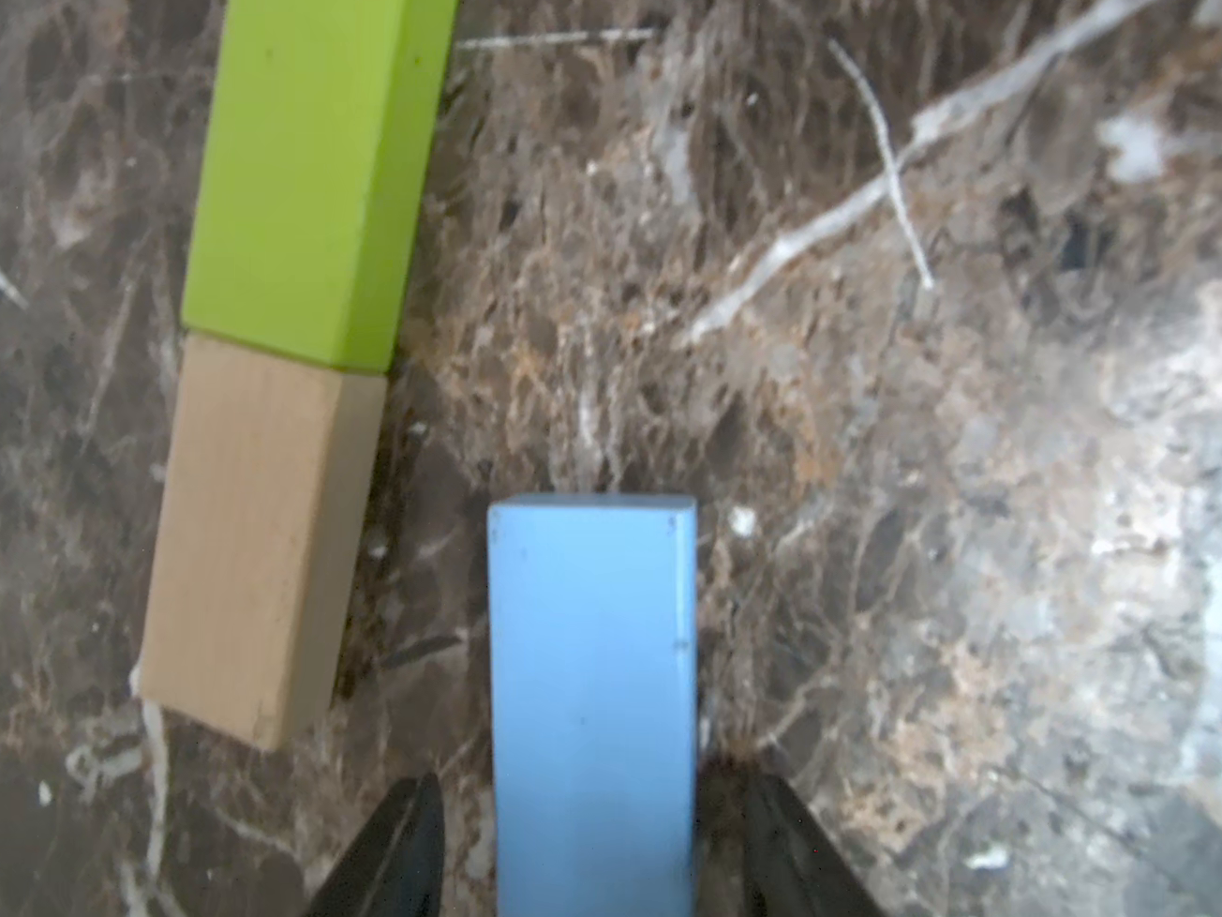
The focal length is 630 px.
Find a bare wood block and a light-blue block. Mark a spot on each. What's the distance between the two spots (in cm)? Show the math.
Bare wood block: at (273, 433), depth ≈ 9.8 cm
Light-blue block: at (591, 562), depth ≈ 8.6 cm
Gap in the image plane ≈ 5.2 cm
Depth gap = 9.8 - 8.6 = 1.2 cm
Straight-line distance = sqrt(gap in the image plane^2 + depth gap^2) = sqrt(5.2^2 + 1.2^2) = 5.3 cm
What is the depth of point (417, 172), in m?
0.10
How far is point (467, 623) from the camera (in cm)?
10.8
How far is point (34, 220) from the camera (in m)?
0.12
